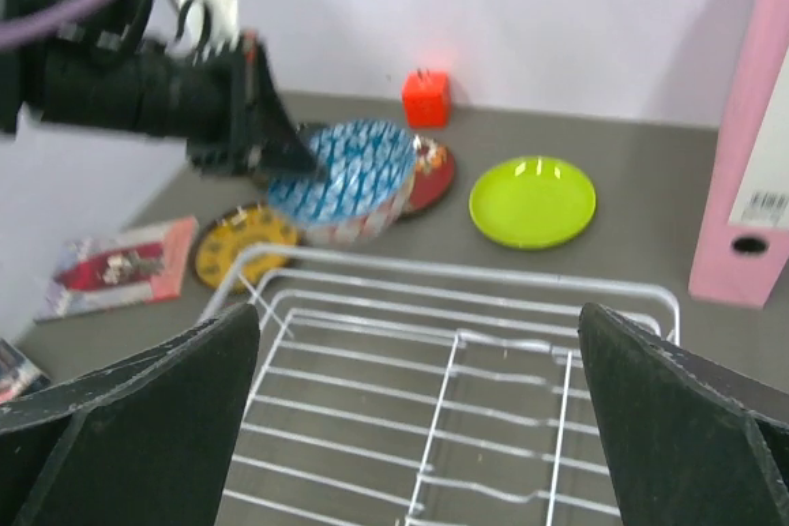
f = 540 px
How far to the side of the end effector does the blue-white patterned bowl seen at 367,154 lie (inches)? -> Probably 1.9 inches left.
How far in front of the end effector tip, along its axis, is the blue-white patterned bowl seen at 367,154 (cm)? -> 25.3 centimetres.
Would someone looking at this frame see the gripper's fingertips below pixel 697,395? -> No.
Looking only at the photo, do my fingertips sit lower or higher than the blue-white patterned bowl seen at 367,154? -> The fingertips are lower in the photo.
